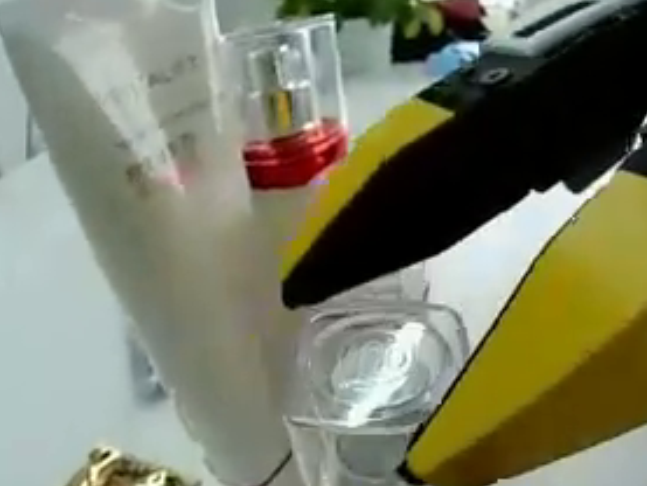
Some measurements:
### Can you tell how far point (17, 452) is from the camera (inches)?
That's 8.6 in.

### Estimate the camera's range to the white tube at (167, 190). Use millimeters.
I'd say 107 mm.

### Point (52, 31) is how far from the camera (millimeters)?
The camera is 81 mm from point (52, 31).

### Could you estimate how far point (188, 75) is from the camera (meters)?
I'd estimate 0.112 m.

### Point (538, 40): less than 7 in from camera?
yes

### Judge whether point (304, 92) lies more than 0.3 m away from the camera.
no

